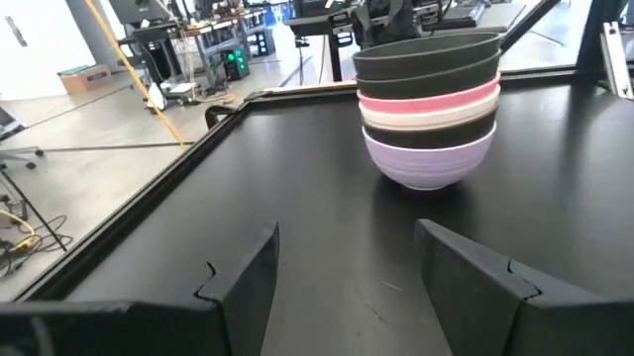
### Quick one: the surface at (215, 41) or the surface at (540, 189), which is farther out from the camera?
surface at (215, 41)

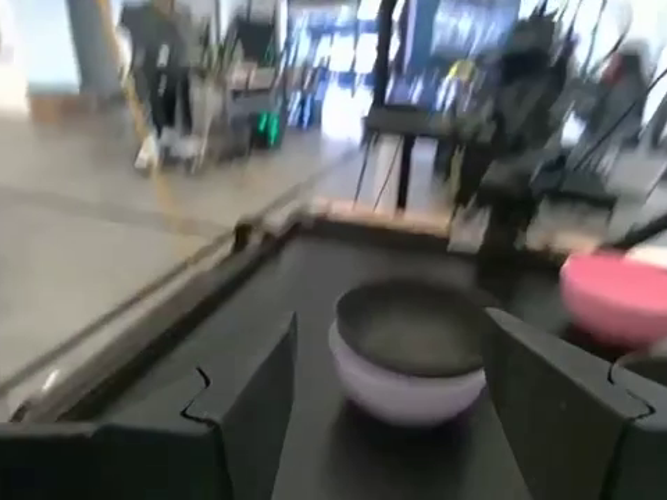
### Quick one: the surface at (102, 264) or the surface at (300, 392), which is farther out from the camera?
surface at (102, 264)

